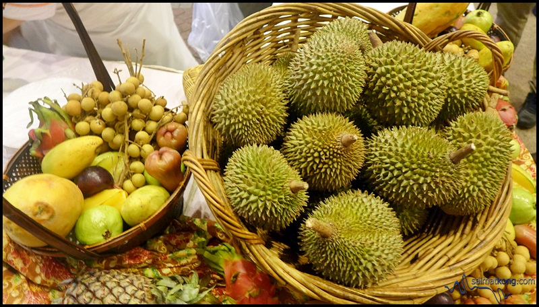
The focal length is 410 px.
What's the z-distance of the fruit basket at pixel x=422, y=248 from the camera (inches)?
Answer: around 29 inches
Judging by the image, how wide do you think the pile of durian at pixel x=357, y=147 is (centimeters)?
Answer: around 48 centimeters
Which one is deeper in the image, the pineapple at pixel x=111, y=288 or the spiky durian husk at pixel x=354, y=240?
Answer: the pineapple
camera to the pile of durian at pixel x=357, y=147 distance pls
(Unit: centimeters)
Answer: around 68 centimeters
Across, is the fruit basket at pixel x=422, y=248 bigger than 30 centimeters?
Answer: yes
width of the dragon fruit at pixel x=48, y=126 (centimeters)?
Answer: around 9 centimeters
